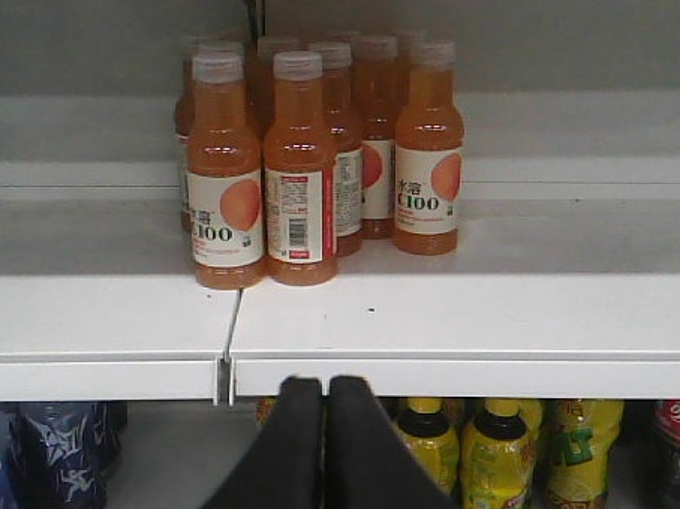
[request] What depth would a depth sensor at the camera report for the spot at column 282, row 497?
[reply] The distance between the lens and the spot at column 282, row 497 is 81 mm.
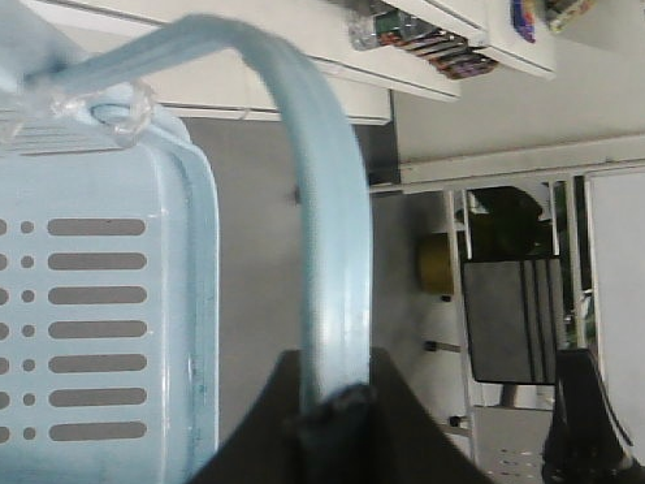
[request] What depth would a depth sensor at the camera report for the spot at column 177, row 229?
[reply] The distance between the lens and the spot at column 177, row 229 is 312 mm.
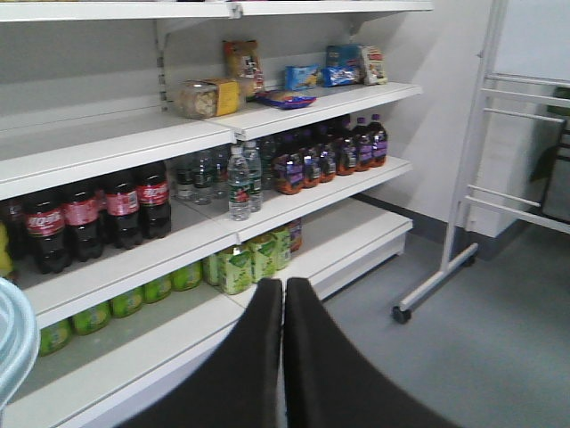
[request] What depth would a depth sensor at the camera report for the spot at column 406, row 326?
[reply] The distance between the lens and the spot at column 406, row 326 is 1492 mm.
